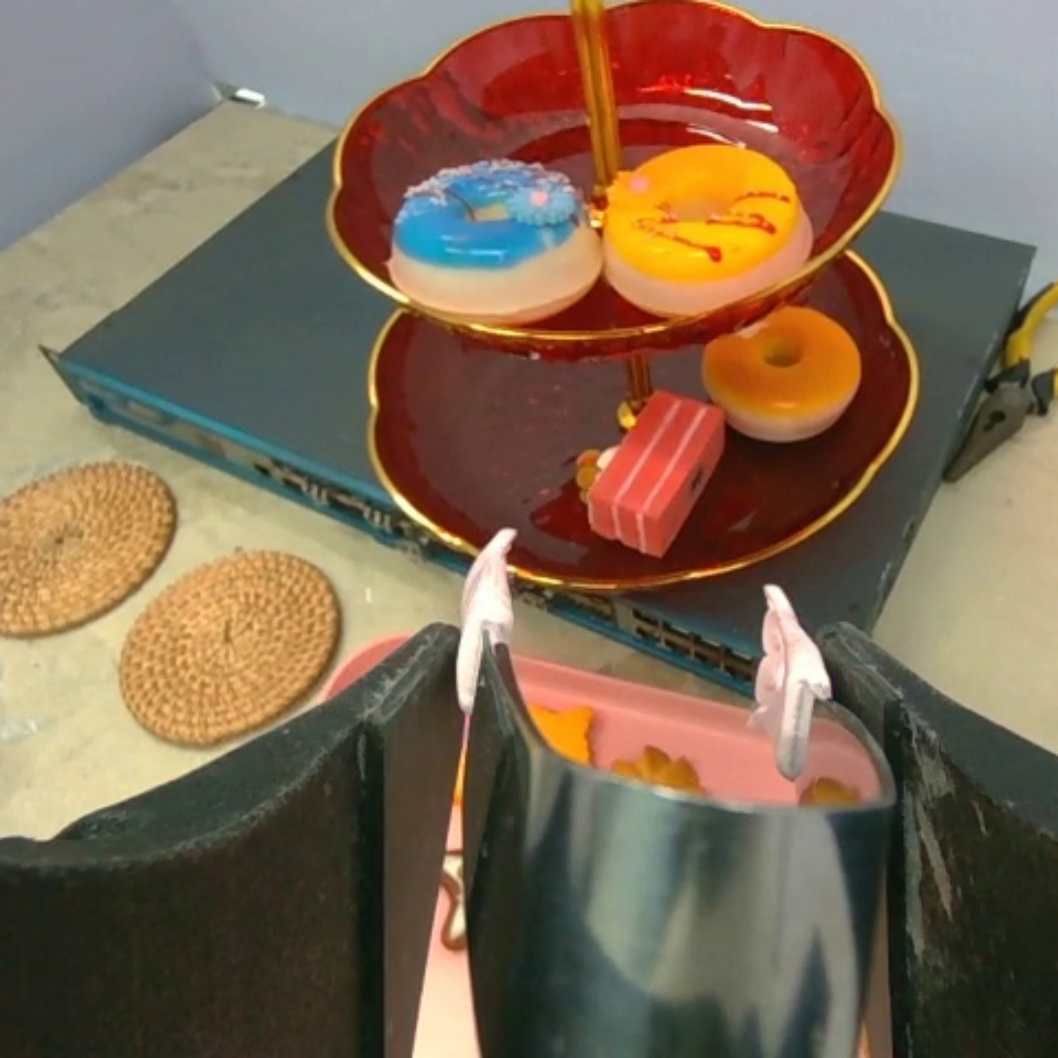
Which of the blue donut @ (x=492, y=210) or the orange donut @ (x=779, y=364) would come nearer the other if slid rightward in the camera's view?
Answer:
the blue donut
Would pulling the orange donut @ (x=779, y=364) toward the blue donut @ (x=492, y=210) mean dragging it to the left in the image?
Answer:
yes
